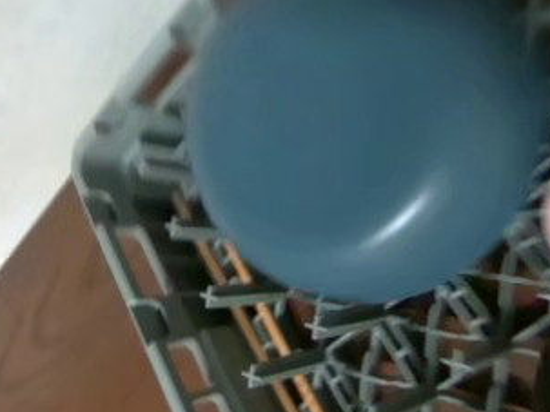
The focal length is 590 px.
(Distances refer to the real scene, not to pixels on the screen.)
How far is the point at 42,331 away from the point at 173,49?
0.36m

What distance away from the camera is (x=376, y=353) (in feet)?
1.24

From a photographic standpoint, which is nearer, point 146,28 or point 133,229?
point 133,229

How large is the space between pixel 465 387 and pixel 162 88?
27.9cm

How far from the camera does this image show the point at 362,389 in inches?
14.86

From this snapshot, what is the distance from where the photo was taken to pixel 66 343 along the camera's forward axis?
58.1 centimetres

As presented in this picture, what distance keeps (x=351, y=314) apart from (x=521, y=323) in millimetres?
98

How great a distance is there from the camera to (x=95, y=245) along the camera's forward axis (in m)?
0.56

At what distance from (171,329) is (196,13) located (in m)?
0.21

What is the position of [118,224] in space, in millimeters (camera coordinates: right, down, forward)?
(-116, 13, 430)

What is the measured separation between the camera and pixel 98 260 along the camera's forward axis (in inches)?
22.00

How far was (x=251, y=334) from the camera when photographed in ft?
1.41

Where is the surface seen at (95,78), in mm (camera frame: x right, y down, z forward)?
(-155, -109, 492)

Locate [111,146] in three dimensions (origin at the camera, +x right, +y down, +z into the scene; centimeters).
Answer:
(-12.5, -4.6, 43.9)

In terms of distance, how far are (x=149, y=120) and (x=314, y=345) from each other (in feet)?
0.67

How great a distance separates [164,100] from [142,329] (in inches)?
6.57

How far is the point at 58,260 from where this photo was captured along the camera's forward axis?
595 mm

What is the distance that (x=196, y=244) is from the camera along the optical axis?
458mm

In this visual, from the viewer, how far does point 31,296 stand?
2.038 ft
